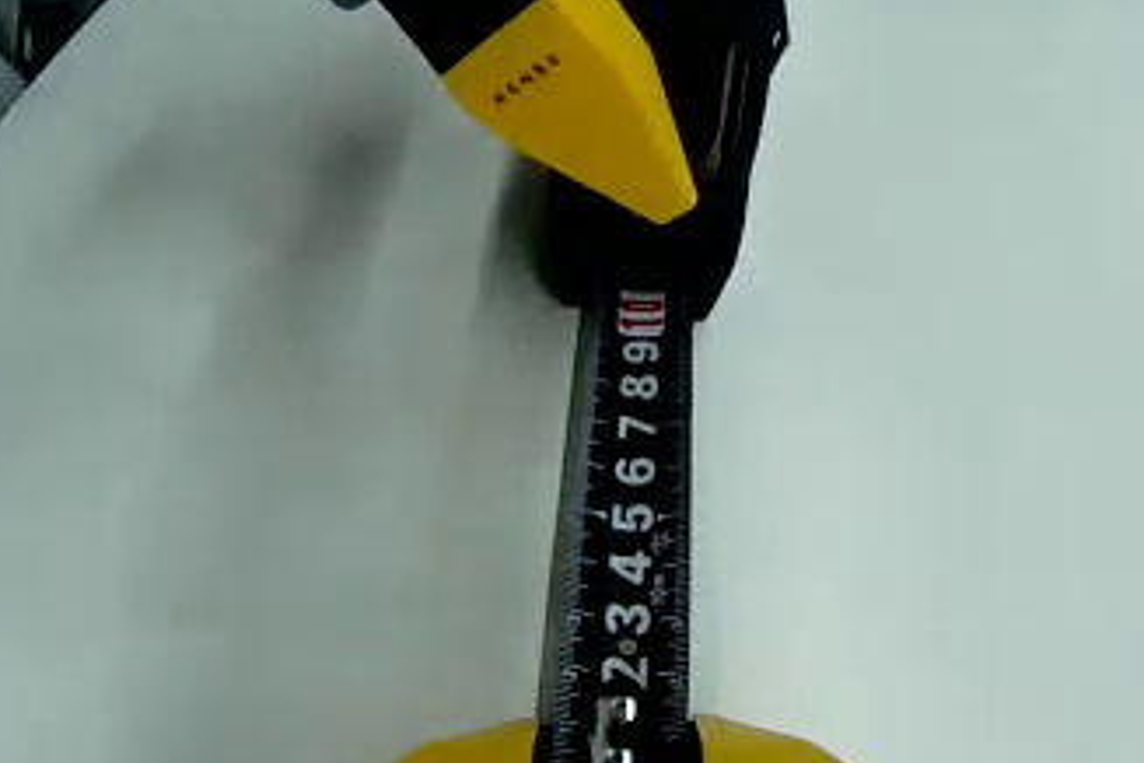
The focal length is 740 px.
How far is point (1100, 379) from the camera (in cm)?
17.4
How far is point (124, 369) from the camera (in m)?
0.162
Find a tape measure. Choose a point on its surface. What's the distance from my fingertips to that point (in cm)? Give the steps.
Where the fingertips would meet: pixel (655, 708), depth ≈ 12.5 cm
Tape measure: pixel (610, 701), depth ≈ 11.3 cm
Ahead = object depth - fingertip depth = 11.3 - 12.5 = -1.2 cm
Right of the fingertips ≈ -0.8 cm
Down from the fingertips ≈ -0.7 cm
Straight-line distance = √(ahead² + right² + down²) = √((-1.2)² + (-0.8)² + (-0.7)²) = 1.6 cm
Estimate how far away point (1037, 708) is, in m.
0.127
